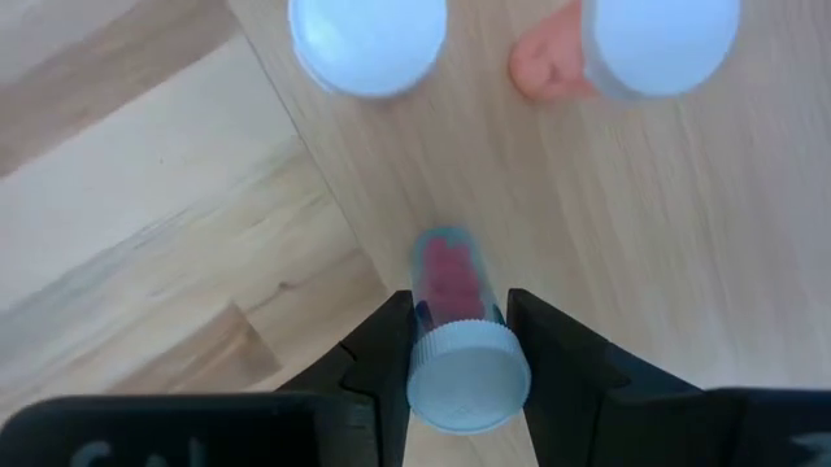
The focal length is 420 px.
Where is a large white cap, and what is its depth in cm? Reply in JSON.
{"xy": [656, 40], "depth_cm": 6.8}
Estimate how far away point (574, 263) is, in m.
0.146
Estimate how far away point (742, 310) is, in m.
0.155
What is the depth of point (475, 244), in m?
0.140
